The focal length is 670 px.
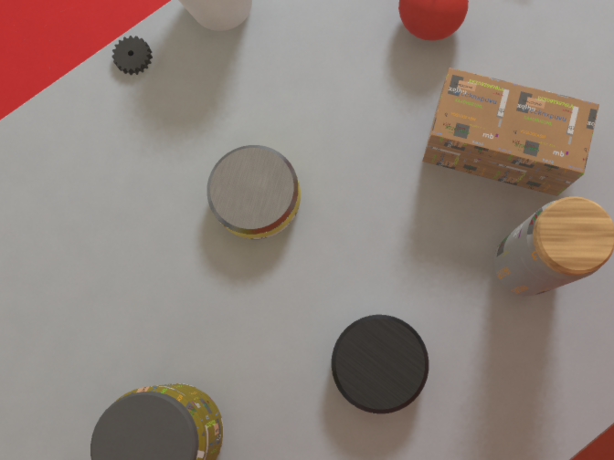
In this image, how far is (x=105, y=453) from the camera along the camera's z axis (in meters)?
0.515

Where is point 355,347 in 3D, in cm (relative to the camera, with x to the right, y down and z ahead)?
(4.3, 10.2, 58.3)

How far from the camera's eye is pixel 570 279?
48.8cm

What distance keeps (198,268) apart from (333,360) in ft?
0.520

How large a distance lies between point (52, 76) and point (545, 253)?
4.816ft

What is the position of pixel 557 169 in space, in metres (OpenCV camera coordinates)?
(0.212, -0.051, 0.562)

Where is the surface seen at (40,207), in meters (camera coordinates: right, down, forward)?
(-0.260, -0.022, 0.665)

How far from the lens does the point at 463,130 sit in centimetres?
56.9

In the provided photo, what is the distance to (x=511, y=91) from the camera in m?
0.573

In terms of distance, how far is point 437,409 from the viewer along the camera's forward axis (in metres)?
0.601

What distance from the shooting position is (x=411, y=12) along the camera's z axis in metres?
0.625

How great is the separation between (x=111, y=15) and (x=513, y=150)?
136.7 cm

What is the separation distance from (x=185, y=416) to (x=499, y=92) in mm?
372

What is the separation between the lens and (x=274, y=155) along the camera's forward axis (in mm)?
621

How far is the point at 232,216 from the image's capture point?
0.613 meters

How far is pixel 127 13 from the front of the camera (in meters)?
1.670

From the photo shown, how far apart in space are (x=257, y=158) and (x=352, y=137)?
0.099 metres

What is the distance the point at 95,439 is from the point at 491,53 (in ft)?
1.647
